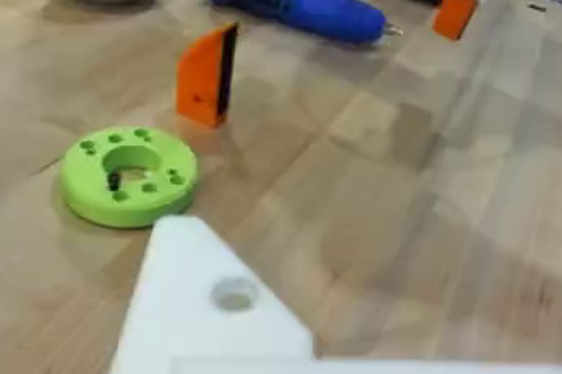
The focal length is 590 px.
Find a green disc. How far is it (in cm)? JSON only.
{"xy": [135, 153], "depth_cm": 41.2}
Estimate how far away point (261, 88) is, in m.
0.545
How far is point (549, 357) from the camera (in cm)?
35.2
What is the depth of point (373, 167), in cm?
47.5
